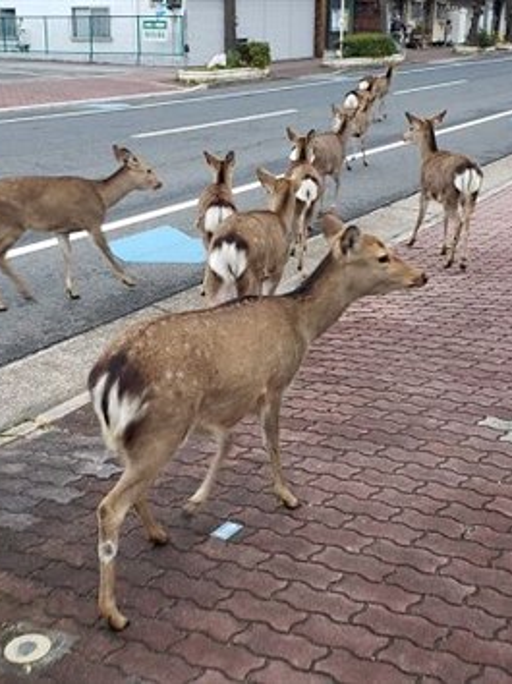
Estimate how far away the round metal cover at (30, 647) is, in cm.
388.9
